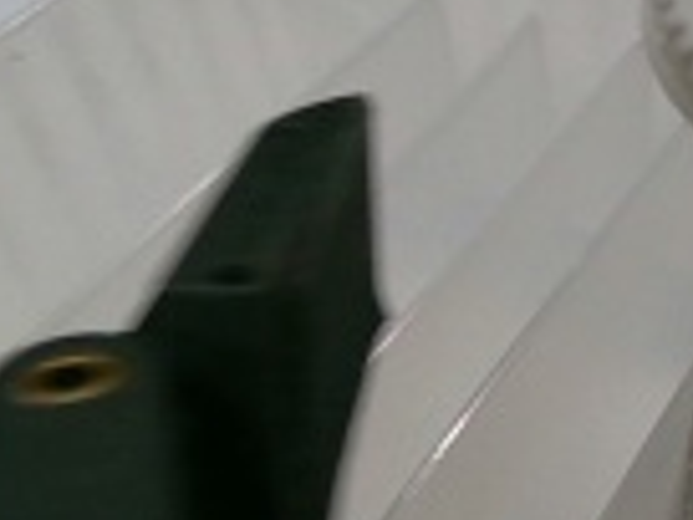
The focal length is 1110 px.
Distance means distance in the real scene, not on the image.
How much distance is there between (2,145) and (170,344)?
152 mm

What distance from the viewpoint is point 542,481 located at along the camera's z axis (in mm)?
206

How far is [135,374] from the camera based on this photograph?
7.2cm

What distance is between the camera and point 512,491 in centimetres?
20.5

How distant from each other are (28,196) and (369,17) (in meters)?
0.09

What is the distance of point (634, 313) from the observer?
20.2cm

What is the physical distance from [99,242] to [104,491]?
0.579 ft

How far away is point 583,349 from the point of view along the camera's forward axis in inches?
8.01

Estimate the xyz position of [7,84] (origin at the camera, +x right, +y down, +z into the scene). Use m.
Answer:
(-0.061, -0.033, 0.214)

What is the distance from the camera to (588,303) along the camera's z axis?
0.20m

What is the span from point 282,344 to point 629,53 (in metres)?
0.16

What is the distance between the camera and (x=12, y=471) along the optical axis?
6.5 centimetres

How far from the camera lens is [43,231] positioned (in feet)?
0.74

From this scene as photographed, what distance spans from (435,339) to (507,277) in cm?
1.7

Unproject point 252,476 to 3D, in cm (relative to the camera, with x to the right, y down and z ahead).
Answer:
(-0.6, 1.4, 7.9)

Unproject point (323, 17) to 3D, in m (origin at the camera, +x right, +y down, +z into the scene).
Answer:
(-0.005, -0.057, 0.259)

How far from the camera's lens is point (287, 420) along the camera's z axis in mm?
78
